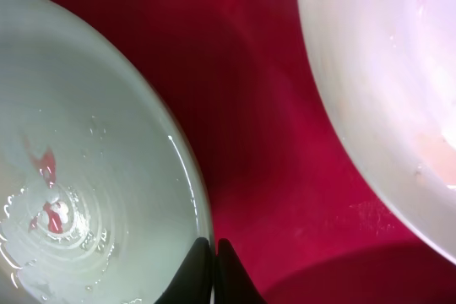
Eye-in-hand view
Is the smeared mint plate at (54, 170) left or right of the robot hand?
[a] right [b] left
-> [b] left
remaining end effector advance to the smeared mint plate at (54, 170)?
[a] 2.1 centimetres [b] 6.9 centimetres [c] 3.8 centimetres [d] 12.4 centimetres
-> [c] 3.8 centimetres
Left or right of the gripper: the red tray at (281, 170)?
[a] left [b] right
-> [b] right
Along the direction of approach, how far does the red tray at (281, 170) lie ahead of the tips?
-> 1.1 centimetres
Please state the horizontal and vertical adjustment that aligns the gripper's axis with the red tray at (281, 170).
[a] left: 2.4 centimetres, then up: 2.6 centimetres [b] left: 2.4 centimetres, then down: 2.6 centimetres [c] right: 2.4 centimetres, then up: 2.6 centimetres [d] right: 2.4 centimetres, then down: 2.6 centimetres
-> [c] right: 2.4 centimetres, then up: 2.6 centimetres
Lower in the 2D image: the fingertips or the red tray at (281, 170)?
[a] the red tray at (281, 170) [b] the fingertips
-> [b] the fingertips
